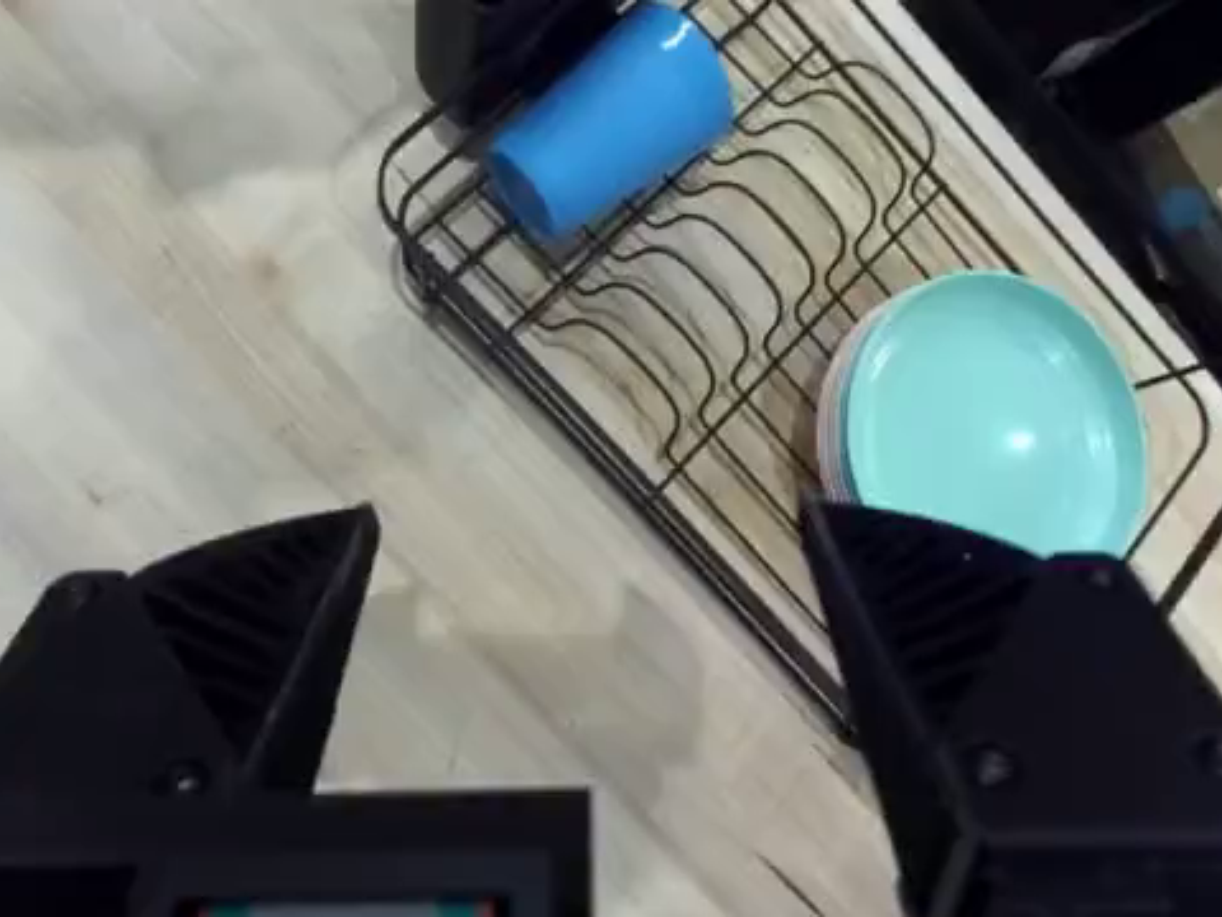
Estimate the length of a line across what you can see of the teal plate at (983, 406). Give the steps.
Actual span: about 17.4 cm
Edges: (831, 360), (1144, 444)
Apparent span = sqrt((1144 - 831)^2 + (444 - 360)^2) = 324 px
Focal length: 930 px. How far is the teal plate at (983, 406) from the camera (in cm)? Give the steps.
Distance = focal length * actual span / apparent span = 930 * 17.4 / 324 = 49.9 cm
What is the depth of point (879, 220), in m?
0.532
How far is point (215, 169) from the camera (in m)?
0.448
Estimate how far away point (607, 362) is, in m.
0.484
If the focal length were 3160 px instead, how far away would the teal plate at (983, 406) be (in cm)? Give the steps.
Distance = focal length * actual span / apparent span = 3160 * 17.4 / 324 = 169.7 cm
